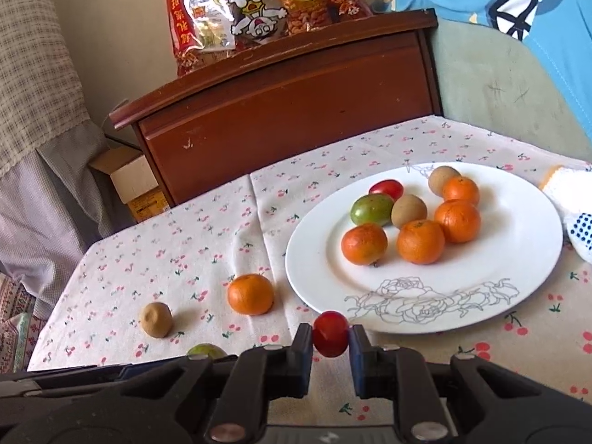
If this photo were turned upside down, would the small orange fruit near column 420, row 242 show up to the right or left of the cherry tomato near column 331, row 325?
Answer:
left
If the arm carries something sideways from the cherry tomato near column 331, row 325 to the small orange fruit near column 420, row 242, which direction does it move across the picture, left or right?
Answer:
right
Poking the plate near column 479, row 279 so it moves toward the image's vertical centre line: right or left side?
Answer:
right
